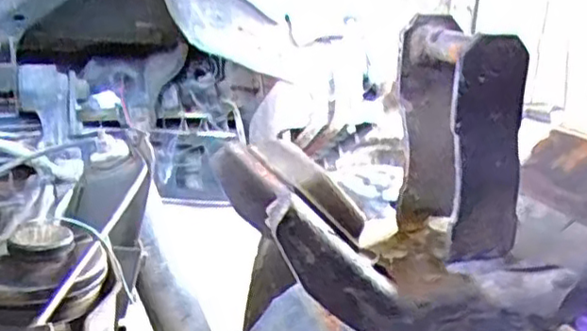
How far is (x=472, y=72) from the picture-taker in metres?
0.291

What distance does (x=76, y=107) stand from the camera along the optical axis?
1277 millimetres

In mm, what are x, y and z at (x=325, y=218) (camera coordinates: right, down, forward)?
(13, 21, 269)

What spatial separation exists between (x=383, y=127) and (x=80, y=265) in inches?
30.91

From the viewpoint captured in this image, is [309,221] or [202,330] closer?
[309,221]

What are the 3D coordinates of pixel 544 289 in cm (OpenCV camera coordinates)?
(11.6, 5.8, 31.5)

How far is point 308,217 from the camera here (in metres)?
0.259

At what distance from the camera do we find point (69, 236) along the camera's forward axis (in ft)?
1.742

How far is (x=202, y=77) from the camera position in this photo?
4.447 feet

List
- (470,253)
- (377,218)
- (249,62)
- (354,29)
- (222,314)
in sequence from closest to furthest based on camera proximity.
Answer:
(470,253), (377,218), (249,62), (354,29), (222,314)

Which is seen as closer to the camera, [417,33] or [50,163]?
[417,33]

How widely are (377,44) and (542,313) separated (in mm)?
1013

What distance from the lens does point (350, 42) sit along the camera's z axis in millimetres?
1214

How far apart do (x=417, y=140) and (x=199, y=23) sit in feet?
2.312

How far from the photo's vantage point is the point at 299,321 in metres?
0.349

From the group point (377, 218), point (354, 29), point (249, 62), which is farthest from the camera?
point (354, 29)

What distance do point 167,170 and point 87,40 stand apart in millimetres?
318

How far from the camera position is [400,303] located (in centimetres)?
28.7

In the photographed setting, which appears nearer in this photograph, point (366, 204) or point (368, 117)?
point (366, 204)

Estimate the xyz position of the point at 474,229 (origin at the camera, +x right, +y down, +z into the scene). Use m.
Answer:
(0.082, 0.029, 0.308)

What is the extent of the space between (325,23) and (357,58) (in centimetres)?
15.3

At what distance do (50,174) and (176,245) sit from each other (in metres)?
0.597

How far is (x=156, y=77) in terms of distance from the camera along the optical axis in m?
1.322
